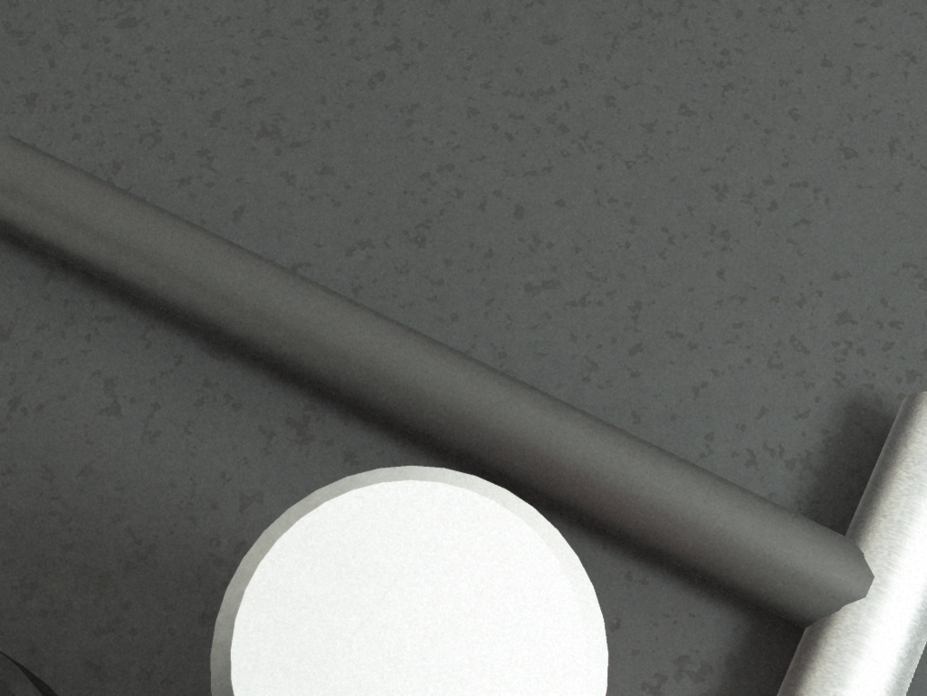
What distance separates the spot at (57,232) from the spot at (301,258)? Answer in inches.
2.6in

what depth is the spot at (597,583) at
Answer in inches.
14.0in

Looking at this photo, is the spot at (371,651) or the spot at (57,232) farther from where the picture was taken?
the spot at (57,232)

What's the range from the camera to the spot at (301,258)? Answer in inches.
15.5in

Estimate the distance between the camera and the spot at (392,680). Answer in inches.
8.9in

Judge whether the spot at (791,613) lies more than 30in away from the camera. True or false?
false

